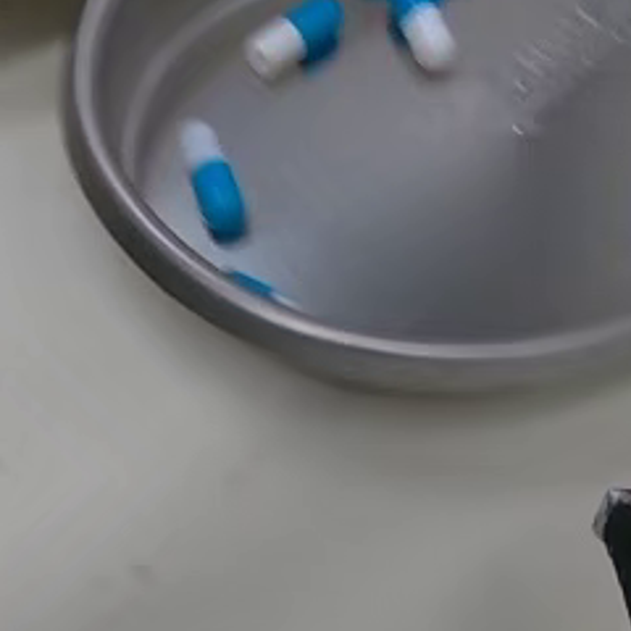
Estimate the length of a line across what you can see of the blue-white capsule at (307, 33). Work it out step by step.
True span: about 2.0 cm
Edge pixels: (252, 69), (343, 11)
Span in the image = sqrt((343 - 252)^2 + (69 - 11)^2) = 108 px
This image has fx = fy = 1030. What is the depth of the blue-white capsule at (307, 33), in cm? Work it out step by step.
Depth = focal length * true span / span in the image = 1030 * 2.0 / 108 = 19.1 cm
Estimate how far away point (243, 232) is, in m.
0.177
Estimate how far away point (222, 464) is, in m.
0.163
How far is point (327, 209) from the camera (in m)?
0.178
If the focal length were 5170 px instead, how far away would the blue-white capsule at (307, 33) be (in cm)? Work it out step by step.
Depth = focal length * true span / span in the image = 5170 * 2.0 / 108 = 95.7 cm
